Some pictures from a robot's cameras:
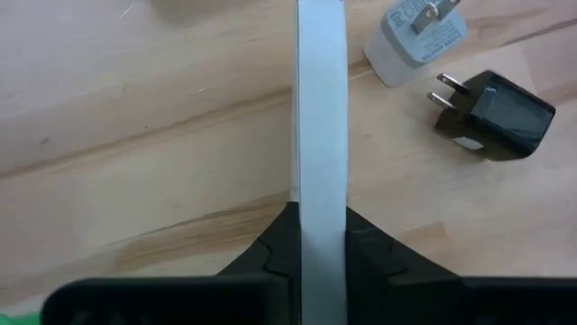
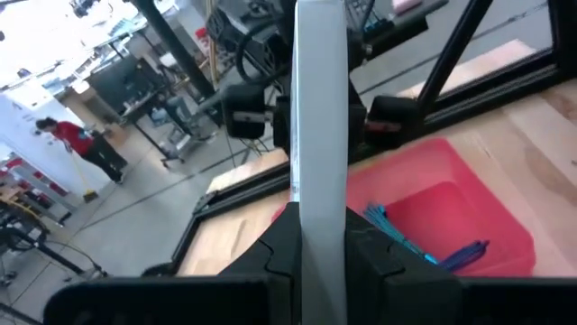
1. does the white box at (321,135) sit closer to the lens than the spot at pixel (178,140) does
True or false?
true
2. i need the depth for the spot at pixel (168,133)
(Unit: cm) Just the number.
463.7
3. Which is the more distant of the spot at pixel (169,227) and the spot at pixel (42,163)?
spot at pixel (42,163)
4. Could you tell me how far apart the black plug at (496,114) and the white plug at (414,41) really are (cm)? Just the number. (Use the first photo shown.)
5.7
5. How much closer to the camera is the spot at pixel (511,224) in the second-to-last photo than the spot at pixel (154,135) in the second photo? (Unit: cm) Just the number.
429.7
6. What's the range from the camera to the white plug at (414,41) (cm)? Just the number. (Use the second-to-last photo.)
13.8
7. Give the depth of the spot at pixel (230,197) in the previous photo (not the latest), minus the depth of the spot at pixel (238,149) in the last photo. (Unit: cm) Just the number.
-323.8
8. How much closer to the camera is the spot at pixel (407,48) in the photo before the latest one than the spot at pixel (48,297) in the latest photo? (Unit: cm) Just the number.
270.7
